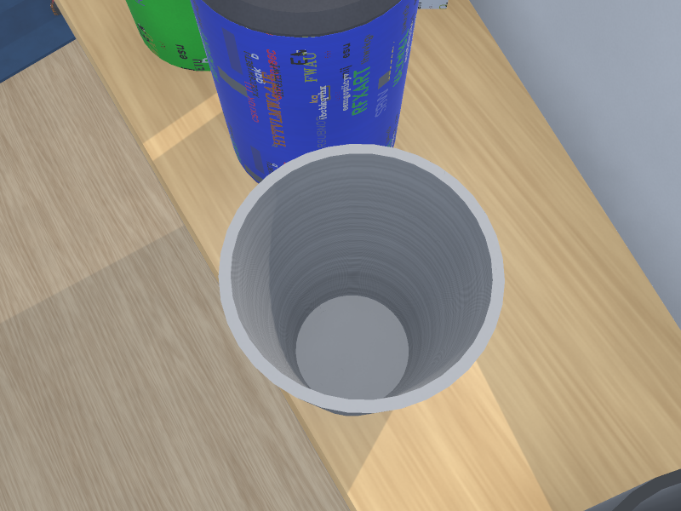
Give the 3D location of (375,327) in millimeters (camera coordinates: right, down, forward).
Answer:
(14, 28, 243)

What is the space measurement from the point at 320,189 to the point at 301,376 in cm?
8.6

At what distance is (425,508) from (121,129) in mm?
1331

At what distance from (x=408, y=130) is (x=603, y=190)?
8.8 cm

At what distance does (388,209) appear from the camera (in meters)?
0.188

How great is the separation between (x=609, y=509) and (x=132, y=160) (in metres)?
1.340

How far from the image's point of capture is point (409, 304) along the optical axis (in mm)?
226

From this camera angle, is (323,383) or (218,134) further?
(218,134)

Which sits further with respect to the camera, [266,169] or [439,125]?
[439,125]

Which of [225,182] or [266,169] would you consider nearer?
[266,169]

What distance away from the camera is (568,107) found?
26.4 centimetres

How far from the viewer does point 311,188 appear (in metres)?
0.175

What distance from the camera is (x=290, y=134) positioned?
215 millimetres

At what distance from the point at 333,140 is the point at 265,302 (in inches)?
2.63

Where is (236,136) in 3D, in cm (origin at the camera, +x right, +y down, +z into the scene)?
(-4.1, -4.7, 24.2)

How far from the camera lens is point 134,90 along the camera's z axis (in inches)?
11.33

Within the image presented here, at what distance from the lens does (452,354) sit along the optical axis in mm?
163

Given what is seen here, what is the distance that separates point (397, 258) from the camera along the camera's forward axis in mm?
210

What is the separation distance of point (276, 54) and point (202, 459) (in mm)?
1072

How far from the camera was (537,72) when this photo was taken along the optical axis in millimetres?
276

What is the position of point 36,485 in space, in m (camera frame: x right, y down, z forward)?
(-0.551, 0.417, 1.109)
